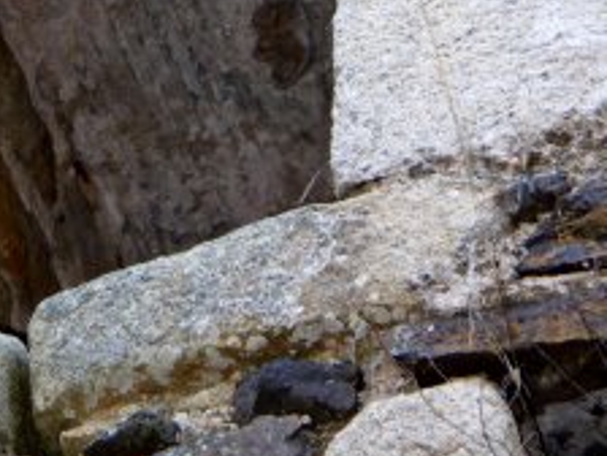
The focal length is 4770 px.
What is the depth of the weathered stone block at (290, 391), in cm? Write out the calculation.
Edges: (236, 389), (360, 392)
Physical size ≈ 15.2 cm
Size in pixels = √((360 - 236)² + (392 - 389)²) = 124 px
Depth = focal length × physical size / size in pixels = 4770 × 15.2 / 124 = 584.7 cm
